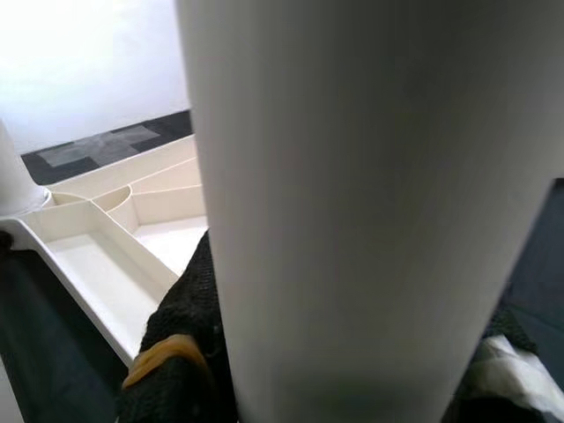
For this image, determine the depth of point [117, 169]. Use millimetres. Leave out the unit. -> 365
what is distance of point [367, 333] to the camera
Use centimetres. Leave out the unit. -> 5.9
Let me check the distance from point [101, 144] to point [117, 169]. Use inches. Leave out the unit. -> 7.8
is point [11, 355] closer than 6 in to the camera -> nope
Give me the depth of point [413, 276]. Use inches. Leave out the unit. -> 2.1
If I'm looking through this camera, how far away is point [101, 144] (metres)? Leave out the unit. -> 0.527
